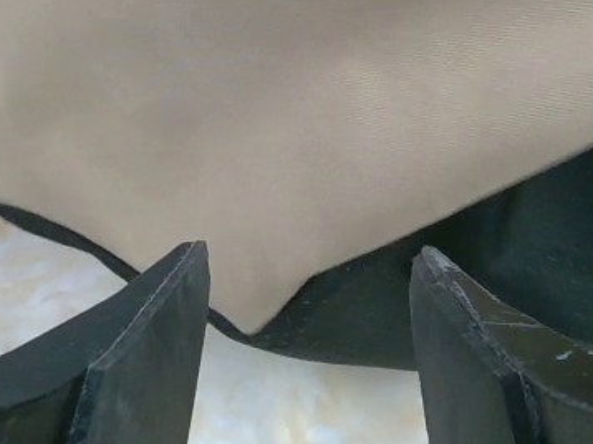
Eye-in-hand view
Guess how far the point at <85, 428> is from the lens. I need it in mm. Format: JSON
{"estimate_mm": 72}
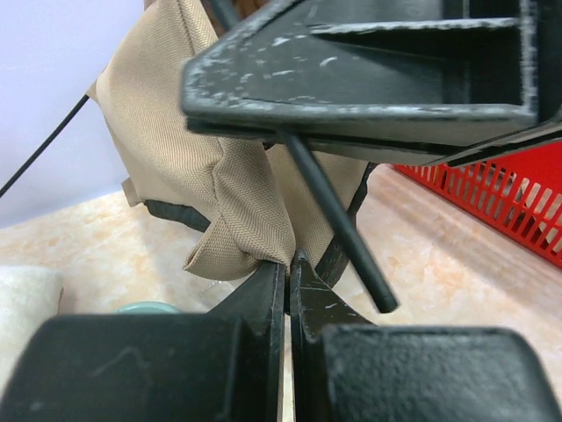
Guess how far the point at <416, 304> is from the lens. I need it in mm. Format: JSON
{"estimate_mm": 439}
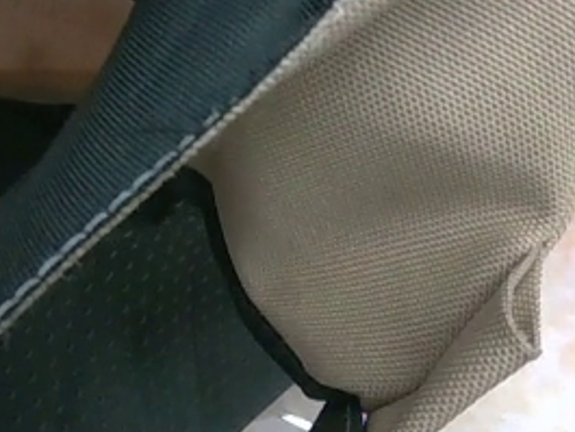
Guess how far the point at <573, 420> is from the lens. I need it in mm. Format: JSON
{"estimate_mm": 402}
